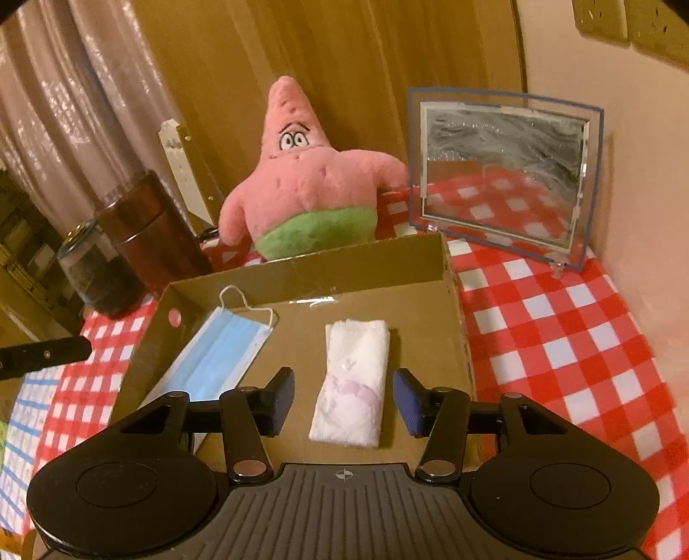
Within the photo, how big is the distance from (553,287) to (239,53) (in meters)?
0.481

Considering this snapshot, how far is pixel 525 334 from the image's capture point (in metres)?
0.266

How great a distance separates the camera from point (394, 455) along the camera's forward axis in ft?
0.757

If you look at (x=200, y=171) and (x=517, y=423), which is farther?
(x=200, y=171)

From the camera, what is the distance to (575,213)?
0.255 meters

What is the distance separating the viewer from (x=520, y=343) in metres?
0.263

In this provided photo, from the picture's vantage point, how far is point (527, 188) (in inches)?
11.10

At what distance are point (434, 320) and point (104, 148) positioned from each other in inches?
63.83

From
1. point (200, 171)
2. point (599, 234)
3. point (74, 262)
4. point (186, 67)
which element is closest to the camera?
point (599, 234)

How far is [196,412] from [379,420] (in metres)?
0.184

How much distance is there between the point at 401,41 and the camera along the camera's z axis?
0.317 m

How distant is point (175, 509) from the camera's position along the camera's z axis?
0.134ft

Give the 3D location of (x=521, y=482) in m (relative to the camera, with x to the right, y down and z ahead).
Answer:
(0.034, 0.036, 0.048)

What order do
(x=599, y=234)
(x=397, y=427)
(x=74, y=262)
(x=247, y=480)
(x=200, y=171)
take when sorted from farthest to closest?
(x=200, y=171), (x=74, y=262), (x=599, y=234), (x=397, y=427), (x=247, y=480)

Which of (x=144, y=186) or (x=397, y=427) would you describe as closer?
(x=397, y=427)

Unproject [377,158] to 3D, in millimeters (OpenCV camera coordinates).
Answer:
(40, -167, 361)

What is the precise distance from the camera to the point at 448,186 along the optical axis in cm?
34.1

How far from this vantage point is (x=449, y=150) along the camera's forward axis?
0.316 metres

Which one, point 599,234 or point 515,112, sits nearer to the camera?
point 515,112

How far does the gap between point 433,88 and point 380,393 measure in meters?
0.316

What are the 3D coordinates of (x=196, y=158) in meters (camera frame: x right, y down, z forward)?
(-0.446, -0.420, 0.834)

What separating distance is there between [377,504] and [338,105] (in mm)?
455

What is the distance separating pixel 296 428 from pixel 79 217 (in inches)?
78.88
